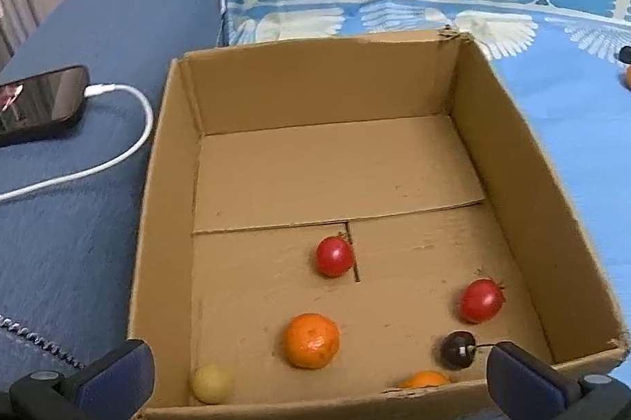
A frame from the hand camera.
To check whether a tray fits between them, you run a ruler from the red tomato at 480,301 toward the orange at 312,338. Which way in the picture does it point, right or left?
left
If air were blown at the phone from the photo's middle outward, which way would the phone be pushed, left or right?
left
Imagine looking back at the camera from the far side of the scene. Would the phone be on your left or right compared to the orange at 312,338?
right
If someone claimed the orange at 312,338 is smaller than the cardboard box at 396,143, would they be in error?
no
